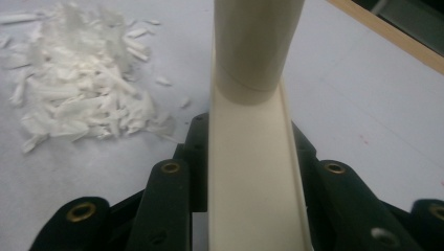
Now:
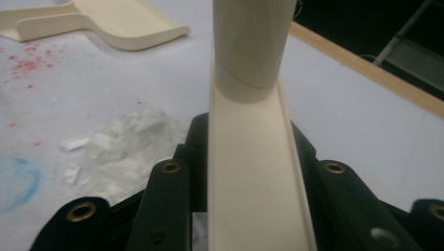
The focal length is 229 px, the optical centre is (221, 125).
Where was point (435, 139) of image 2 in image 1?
[369, 52]
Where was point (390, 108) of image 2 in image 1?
[335, 24]
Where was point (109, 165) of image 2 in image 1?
[41, 39]
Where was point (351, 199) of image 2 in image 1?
on the gripper
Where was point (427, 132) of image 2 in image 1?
[365, 46]
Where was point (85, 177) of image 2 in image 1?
[16, 45]
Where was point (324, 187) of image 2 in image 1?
on the gripper
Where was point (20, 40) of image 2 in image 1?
out of view
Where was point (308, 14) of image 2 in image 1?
out of view
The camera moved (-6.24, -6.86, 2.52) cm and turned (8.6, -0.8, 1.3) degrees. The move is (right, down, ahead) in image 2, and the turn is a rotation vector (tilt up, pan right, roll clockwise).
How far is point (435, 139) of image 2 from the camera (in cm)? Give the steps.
Match in image 1: (369, 52)
Lens distortion: small
Corrected for the turn = (369, 52) rotated by (-8.6, 0.8, -1.3) degrees = (367, 85)
Shift in x = 367 - 435 = -68 px
Pixels from centre = 367 - 221 = 146 px
Depth = (focal length * move right - pixels from centre * move ahead) / shift = (229 * (-6.24) - 146 * 2.52) / (-68) = (-1428.96 - 367.92) / (-68) = -1796.88 / (-68) = 26.4 cm
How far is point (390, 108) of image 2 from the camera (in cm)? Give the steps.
Match in image 1: (335, 24)
Lens distortion: small
Corrected for the turn = (335, 24) rotated by (-8.6, 0.8, -1.3) degrees = (331, 60)
Shift in x = 331 - 390 = -59 px
Pixels from centre = 331 - 221 = 110 px
Depth = (focal length * move right - pixels from centre * move ahead) / shift = (229 * (-6.24) - 110 * 2.52) / (-59) = (-1428.96 - 277.2) / (-59) = -1706.16 / (-59) = 28.9 cm
